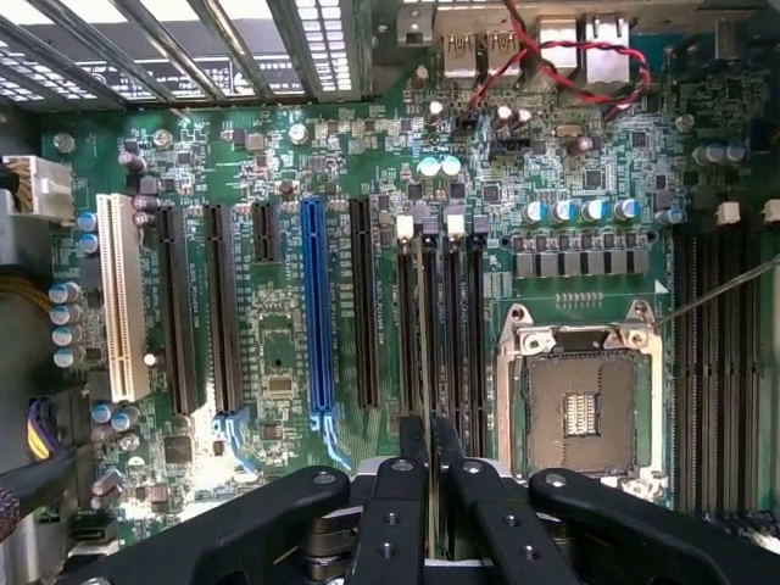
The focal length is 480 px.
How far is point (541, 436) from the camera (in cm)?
21.8
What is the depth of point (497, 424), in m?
0.218
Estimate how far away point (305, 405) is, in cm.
21.7
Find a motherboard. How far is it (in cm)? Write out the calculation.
Location: (294, 279)
Edges: (67, 313), (678, 269)
Span in the image = sqrt((678 - 67)**2 + (313 - 269)**2) = 613 px
True span ~ 27.2 cm
Distance from the camera = focal length * true span / span in the image = 480 * 27.2 / 613 = 21.3 cm
